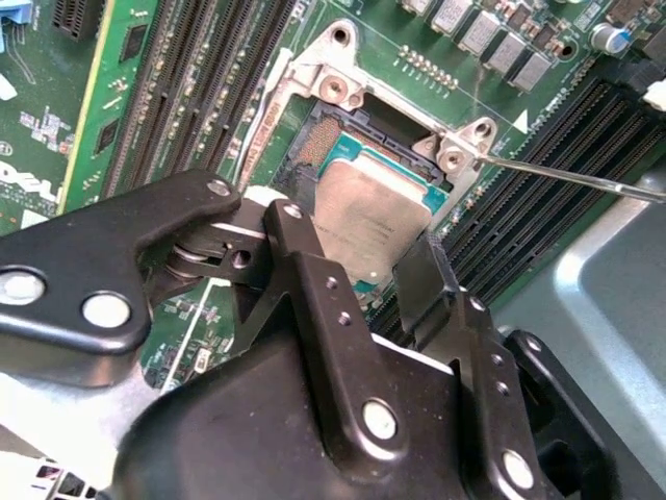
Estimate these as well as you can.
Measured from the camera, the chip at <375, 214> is 6 inches away.
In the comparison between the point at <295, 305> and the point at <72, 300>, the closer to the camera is the point at <72, 300>.
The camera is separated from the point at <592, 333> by 6 inches.
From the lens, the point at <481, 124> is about 5 inches away.
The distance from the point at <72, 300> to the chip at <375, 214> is 4 inches.
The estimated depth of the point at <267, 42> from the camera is 5 inches.
